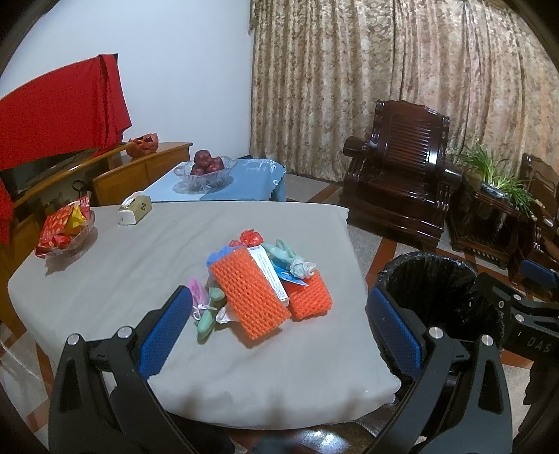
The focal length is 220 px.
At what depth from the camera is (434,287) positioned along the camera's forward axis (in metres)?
0.425

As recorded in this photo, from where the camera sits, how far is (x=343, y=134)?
2043 millimetres

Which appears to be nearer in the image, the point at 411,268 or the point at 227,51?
the point at 411,268

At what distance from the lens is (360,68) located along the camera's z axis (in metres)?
1.562

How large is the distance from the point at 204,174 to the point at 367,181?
105.5 centimetres

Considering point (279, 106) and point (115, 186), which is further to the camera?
point (279, 106)

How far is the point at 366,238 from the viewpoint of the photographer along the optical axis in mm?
1396

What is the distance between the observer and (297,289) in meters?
0.354

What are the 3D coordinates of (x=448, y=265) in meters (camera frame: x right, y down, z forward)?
(0.404, 0.087, 0.402)

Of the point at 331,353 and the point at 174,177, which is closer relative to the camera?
the point at 331,353

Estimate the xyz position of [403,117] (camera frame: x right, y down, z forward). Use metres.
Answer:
(1.076, -0.987, 1.483)

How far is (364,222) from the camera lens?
1.580m

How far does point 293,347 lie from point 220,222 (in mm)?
415

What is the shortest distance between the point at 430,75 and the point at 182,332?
93.31 inches

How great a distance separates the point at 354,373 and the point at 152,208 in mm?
786

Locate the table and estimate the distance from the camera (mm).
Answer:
(105, 272), 400 mm

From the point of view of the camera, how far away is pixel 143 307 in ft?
1.102

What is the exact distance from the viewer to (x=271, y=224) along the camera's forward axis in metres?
0.593
